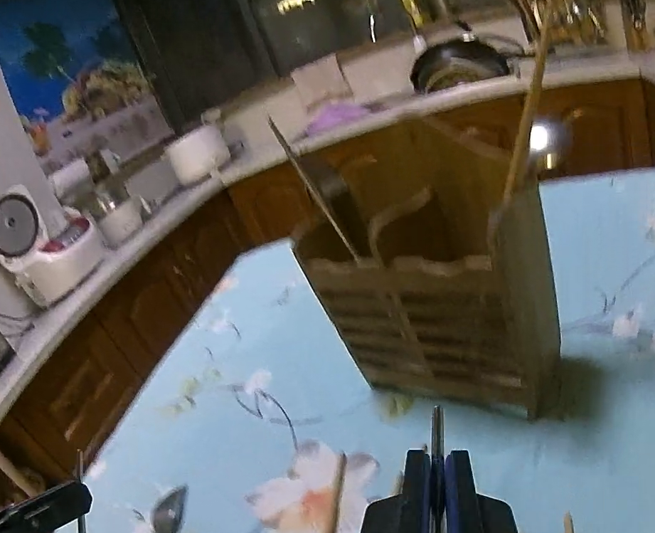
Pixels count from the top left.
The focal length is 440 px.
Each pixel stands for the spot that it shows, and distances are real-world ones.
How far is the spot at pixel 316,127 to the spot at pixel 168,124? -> 47.7 inches.
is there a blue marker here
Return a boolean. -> False
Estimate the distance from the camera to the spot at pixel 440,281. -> 8.9 inches.
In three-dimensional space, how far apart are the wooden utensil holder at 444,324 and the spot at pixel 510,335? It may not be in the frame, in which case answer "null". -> 1.6 inches.
